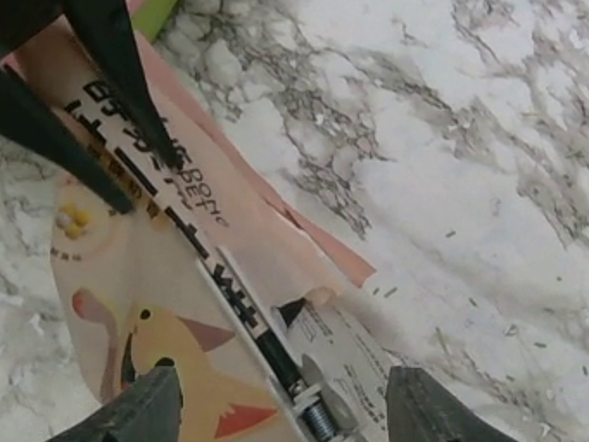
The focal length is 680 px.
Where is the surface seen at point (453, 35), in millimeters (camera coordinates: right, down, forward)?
(109, -126, 477)

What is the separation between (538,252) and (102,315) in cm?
25.2

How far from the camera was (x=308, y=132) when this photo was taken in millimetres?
457

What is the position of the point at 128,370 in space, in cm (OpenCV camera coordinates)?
(-7.4, 6.6, 29.8)

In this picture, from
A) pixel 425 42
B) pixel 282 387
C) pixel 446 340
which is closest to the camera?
pixel 282 387

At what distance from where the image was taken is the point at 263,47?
0.491 m

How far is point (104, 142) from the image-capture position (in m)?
0.272

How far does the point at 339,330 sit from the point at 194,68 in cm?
28.2

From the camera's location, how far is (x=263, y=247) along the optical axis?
0.286 metres

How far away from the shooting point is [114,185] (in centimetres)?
27.9

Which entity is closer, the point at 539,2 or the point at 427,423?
the point at 427,423

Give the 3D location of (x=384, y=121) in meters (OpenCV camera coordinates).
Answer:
(0.059, -0.064, 0.454)

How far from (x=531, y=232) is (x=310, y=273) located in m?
0.183

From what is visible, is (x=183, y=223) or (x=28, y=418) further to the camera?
(x=28, y=418)

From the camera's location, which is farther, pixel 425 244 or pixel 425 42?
pixel 425 42

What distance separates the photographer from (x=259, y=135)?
460 mm

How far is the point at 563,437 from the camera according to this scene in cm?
35.6

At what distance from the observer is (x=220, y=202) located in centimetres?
29.2

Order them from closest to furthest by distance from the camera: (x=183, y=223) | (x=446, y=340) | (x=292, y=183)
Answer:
(x=183, y=223) → (x=446, y=340) → (x=292, y=183)

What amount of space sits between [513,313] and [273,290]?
0.183m

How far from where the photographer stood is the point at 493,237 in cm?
41.0

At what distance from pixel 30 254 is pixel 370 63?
259mm

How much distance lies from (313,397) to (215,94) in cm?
29.3
